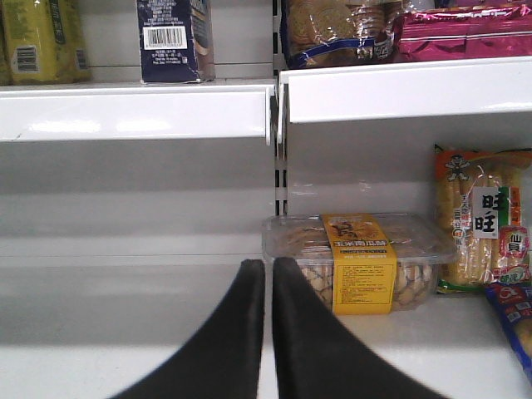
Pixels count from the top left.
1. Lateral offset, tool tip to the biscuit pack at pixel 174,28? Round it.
left 6 cm
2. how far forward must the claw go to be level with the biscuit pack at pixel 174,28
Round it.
22 cm
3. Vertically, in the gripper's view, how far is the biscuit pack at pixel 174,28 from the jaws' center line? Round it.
up 7 cm
